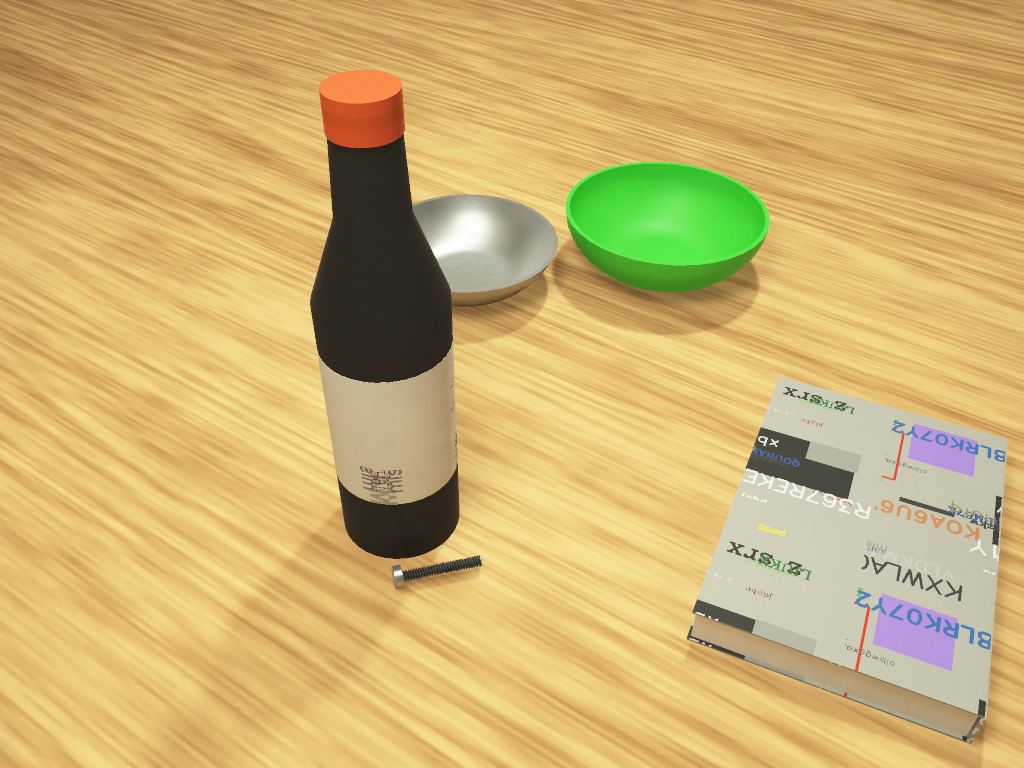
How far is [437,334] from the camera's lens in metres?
0.40

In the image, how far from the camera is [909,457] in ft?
1.64

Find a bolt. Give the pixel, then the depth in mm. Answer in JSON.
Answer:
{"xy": [432, 570], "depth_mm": 456}

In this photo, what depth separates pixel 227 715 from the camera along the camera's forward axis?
406 millimetres

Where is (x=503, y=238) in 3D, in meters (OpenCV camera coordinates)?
(-0.006, -0.104, 0.678)

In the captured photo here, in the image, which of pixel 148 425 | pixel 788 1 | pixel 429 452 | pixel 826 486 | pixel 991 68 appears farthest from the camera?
pixel 788 1

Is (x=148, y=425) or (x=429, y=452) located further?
(x=148, y=425)

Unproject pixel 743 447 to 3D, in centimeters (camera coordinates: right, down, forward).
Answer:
(13.1, 3.6, 53.4)

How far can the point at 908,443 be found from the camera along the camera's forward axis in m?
0.51

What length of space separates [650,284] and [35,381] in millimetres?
385

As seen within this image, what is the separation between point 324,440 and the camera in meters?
0.54

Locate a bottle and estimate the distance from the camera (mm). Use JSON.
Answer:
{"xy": [383, 331], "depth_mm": 380}

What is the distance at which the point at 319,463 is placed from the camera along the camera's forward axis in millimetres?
521

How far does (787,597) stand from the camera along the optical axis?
43.0cm

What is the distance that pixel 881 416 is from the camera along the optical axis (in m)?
0.52

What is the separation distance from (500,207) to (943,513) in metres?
0.36

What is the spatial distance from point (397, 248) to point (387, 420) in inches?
3.13

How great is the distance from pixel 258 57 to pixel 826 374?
0.67m

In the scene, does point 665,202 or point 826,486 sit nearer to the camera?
point 826,486
